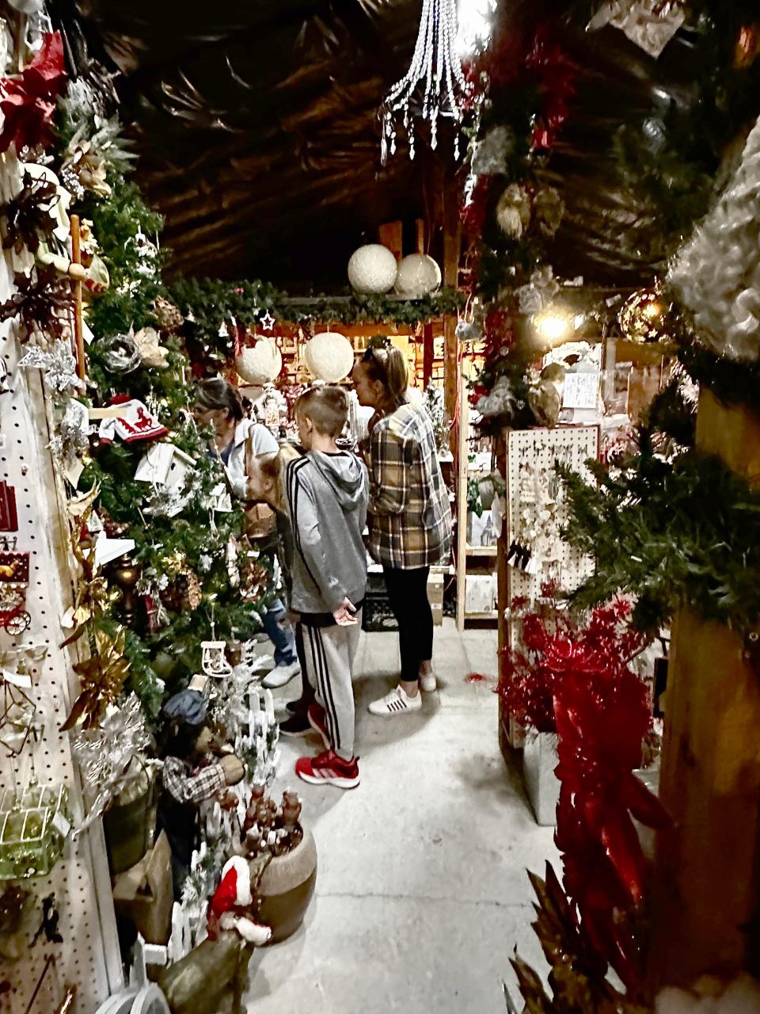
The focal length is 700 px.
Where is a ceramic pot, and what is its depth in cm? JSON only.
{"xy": [288, 890], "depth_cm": 186.2}
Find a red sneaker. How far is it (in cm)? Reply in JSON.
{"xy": [328, 771], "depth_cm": 251.4}
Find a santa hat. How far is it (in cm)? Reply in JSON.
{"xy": [232, 887], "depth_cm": 174.8}
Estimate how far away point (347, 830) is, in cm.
228.4
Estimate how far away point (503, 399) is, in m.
2.198
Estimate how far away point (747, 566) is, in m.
0.937
